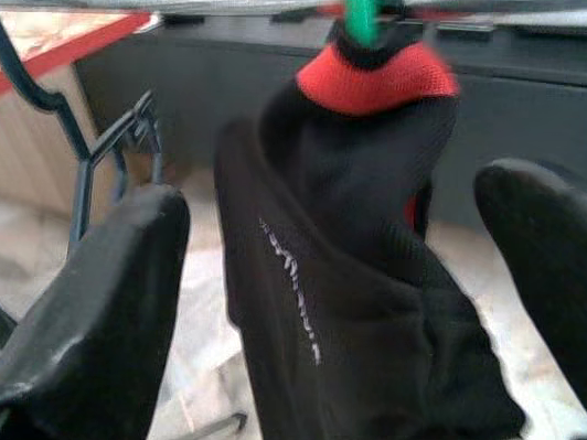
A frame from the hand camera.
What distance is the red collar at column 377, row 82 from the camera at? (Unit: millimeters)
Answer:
Its depth is about 108 mm.
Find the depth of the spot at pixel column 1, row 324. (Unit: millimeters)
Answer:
Around 343 mm.
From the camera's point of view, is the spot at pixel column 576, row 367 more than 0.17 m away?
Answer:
no
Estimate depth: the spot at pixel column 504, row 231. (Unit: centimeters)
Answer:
Its depth is about 10 cm.
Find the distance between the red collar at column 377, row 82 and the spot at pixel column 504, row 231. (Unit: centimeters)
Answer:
Looks like 5 cm.
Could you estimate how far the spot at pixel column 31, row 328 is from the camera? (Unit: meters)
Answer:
The depth is 0.06 m.
